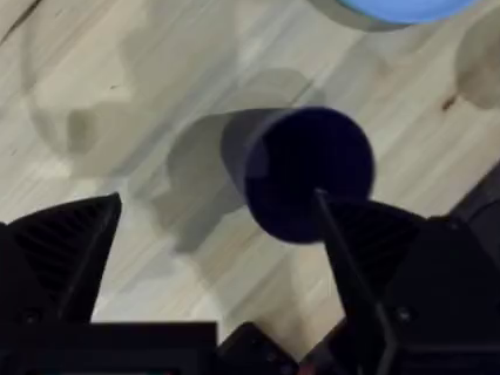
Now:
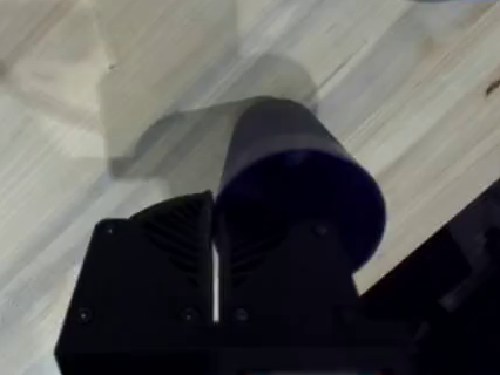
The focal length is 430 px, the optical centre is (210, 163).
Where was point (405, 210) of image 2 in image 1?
hidden
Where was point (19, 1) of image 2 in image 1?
[40, 36]
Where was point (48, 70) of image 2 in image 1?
[61, 91]
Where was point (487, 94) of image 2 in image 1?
[444, 110]
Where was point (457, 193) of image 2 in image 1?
[431, 203]
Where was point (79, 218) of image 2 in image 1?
hidden
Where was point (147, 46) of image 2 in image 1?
[142, 70]
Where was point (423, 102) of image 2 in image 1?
[385, 117]
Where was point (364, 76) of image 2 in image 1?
[329, 95]
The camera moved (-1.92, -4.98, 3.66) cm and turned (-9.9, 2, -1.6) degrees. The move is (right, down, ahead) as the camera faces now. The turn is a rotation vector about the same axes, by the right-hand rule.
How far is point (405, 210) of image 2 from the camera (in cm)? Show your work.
Same point in image 1: hidden, so can't triangulate
Depth ≈ 33.9 cm
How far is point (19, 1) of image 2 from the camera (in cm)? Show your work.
Same point in image 1: (40, 36)
Lens distortion: small
Without the rotation = (40, 36) rotated by (9.9, -2, 1.6) degrees = (14, -58)
Shift in y = -58 - 1 = -59 px
Pixels from centre = -58 - 163 = -221 px
Depth = (focal length · move down - pixels from centre · move ahead) / shift = (430 · (-4.98) - (-221) · 3.66) / (-59) = (-2141.4 - (-808.86)) / (-59) = -1332.54 / (-59) = 22.6 cm
